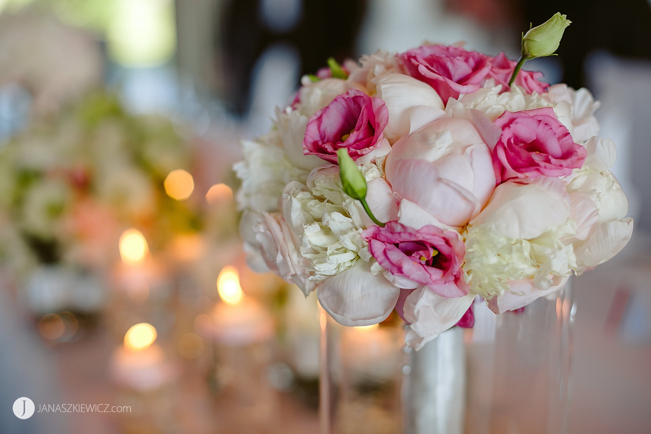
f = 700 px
wondering how long the pink rose-like bloom located at <419, 257> is
In cm, please. A rough figure will do. Reply in plain English. -> 8 centimeters or so.
What gripper opening do I need for the white flower petal located at <357, 296>? In cm, please. A rough figure will do. Reply in plain English. -> My estimate is 6 centimeters.
What's the actual width across the floral bouquet located at <433, 186>? In cm, please. A rough figure will do. Reply in plain English. -> I'd say 26 centimeters.
How long does the white peony flower located at <598, 207> measure from end to end? In cm, please. A rough figure will do. Reply in plain English. -> Around 9 centimeters long.
